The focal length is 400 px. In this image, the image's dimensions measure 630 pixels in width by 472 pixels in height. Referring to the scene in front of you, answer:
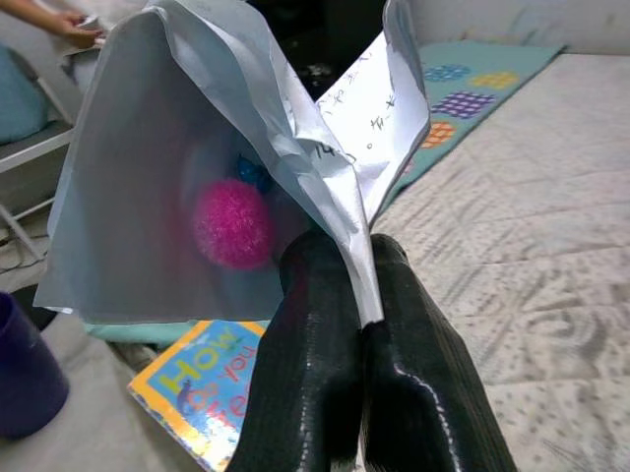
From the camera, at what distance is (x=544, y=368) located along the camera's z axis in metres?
0.438

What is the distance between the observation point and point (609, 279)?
20.18 inches

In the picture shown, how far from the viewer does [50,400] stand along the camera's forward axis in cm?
93.2

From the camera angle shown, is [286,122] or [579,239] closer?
[286,122]

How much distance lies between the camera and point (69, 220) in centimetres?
8.2

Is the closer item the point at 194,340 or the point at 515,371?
the point at 515,371

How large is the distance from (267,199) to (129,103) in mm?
37

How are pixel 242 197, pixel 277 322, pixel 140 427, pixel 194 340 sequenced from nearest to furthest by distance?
pixel 277 322, pixel 242 197, pixel 194 340, pixel 140 427

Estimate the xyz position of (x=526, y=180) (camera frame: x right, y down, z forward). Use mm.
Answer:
(377, -93, 707)

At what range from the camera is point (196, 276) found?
0.102 metres

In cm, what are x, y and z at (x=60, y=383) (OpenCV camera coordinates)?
(-60.9, 36.5, 96.6)

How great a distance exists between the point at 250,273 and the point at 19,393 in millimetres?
1031

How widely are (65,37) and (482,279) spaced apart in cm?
114.8

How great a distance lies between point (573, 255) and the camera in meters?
0.555

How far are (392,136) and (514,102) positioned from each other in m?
0.994

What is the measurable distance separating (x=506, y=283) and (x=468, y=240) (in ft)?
0.326

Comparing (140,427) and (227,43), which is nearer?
(227,43)

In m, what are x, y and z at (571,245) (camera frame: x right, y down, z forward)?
(0.369, 0.018, 0.569)

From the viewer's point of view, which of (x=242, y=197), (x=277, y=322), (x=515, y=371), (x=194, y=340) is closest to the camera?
(x=277, y=322)

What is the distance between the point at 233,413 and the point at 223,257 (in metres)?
0.414

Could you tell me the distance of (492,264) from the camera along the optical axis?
569 millimetres

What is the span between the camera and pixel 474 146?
32.44 inches

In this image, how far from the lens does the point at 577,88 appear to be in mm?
938
